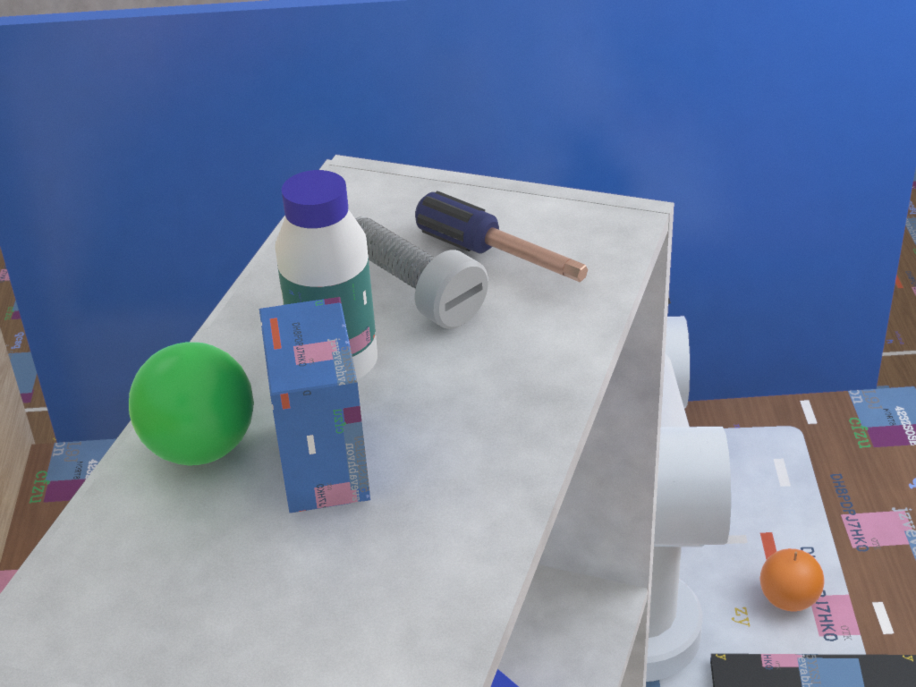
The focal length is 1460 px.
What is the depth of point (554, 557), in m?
1.037
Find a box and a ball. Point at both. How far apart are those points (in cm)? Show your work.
Box: pixel (315, 404), depth ≈ 61.8 cm
Ball: pixel (190, 403), depth ≈ 64.6 cm
Offset in the image plane ≈ 5.8 cm
Depth offset = 64.6 − 61.8 = 2.8 cm
Distance = √(offset in the image plane² + depth offset²) = √(5.8² + 2.8²) = 6.4 cm
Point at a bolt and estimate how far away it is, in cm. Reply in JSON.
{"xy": [434, 279], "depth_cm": 73.4}
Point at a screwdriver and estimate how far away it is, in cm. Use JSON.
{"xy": [485, 233], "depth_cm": 79.4}
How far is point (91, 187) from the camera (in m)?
1.618
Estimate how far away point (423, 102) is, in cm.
157.3
